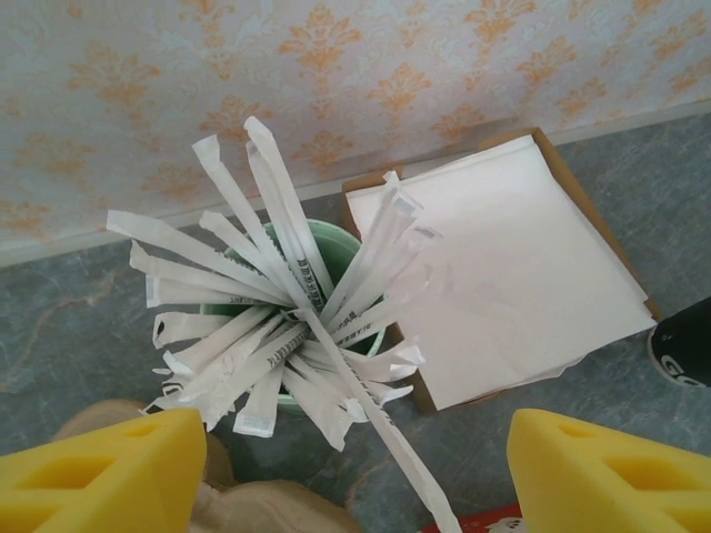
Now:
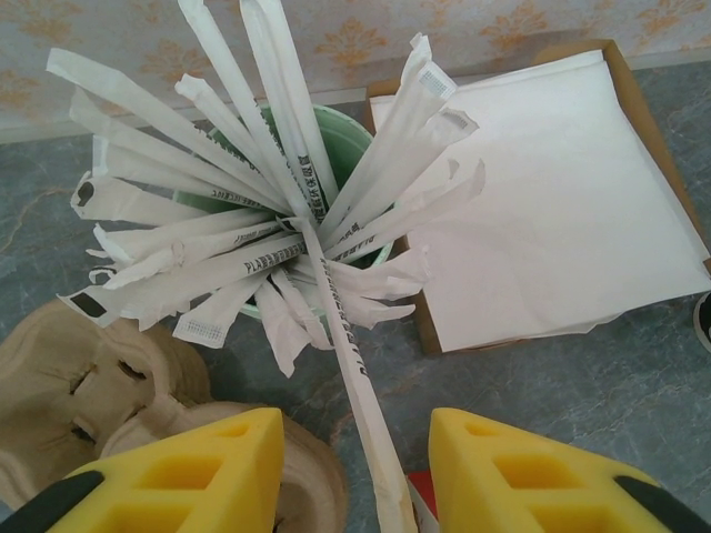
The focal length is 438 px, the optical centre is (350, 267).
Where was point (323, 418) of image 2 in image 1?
[337, 485]
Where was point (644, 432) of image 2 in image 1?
hidden
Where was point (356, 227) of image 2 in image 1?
[352, 315]
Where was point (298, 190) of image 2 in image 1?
[299, 287]
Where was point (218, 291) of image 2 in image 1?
[253, 387]
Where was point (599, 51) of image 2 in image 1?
[529, 136]
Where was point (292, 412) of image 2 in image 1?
[307, 484]
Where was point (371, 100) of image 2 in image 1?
[347, 195]
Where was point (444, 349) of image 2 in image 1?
[439, 407]
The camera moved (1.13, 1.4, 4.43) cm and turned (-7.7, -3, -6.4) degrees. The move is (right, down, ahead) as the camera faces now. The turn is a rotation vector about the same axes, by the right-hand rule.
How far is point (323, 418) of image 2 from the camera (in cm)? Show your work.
Match in image 1: (337, 485)
Lens distortion: small
Corrected for the turn = (337, 485) rotated by (7.7, 3, 6.4) degrees = (340, 414)
Parallax in x = 340 − 323 = 17 px
Pixels from centre = 340 − 350 = -10 px
Depth = (focal length × move right − pixels from centre × move ahead) / parallax = (438 × 1.13 − (-10) × 4.43) / 17 = (494.94 − (-44.3)) / 17 = 539.24 / 17 = 31.7 cm
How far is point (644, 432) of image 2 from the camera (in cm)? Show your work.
Match in image 1: hidden, so can't triangulate
Estimated depth ≈ 33.1 cm
